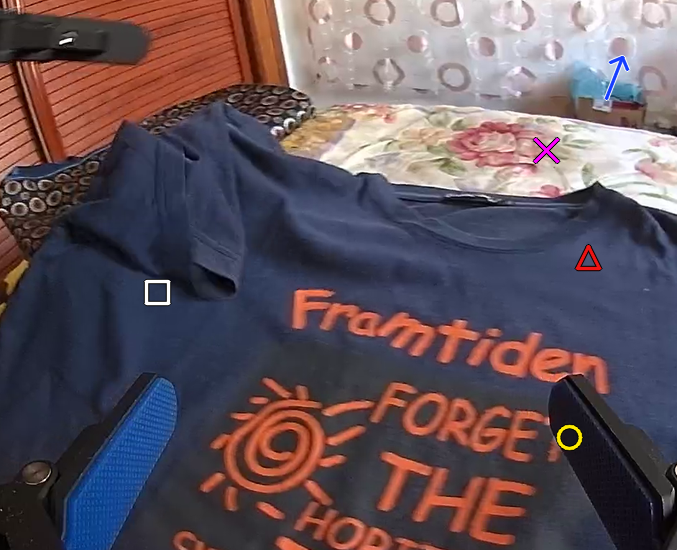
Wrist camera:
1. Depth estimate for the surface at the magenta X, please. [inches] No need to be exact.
It's 40 in away.
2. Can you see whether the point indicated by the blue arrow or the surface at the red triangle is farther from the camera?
The point indicated by the blue arrow, it's more distant.
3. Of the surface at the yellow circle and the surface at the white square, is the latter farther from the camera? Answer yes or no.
yes
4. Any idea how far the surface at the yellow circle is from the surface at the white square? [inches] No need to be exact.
About 11 in, straight-line.
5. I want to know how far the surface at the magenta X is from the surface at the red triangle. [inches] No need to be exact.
The distance is about 35 in.
